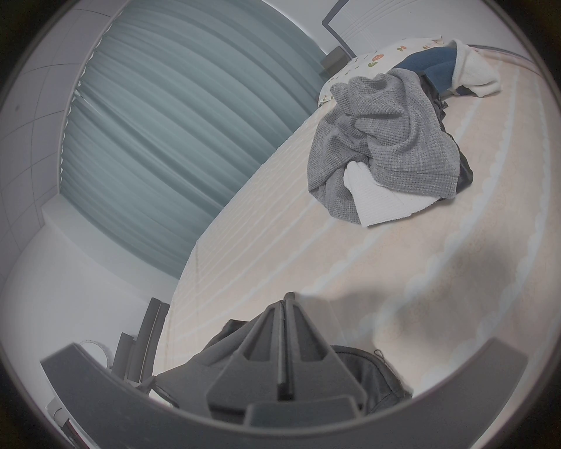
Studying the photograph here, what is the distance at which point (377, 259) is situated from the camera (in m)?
0.153

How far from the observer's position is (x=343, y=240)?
0.668ft

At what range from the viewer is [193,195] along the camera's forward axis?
1378mm

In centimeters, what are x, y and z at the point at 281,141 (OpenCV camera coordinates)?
(1.5, -70.9, 120.1)

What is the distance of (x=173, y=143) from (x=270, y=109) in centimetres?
88.6

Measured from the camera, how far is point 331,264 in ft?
0.645

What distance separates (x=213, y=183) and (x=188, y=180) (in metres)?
0.257

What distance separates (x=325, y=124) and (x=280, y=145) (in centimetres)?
112.8

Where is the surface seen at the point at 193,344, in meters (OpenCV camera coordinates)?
(-0.254, 0.351, 0.334)

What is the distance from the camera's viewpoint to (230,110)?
1010 mm

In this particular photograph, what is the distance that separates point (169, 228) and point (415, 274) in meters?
2.051

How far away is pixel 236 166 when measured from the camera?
127.8cm

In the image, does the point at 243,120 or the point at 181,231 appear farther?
the point at 181,231

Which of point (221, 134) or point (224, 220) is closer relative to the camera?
point (224, 220)

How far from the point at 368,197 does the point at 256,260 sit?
26.6 cm

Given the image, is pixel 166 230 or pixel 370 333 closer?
pixel 370 333

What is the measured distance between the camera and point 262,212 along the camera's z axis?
489 millimetres

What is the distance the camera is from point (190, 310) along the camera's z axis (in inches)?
19.23

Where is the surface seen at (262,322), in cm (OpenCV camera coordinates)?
(-0.9, 5.2, 7.1)

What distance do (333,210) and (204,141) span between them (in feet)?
4.402

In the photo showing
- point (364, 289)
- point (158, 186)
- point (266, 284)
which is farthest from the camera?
point (158, 186)

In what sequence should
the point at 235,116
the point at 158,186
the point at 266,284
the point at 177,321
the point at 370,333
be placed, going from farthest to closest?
the point at 158,186 → the point at 235,116 → the point at 177,321 → the point at 266,284 → the point at 370,333

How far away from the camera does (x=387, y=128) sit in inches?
4.88
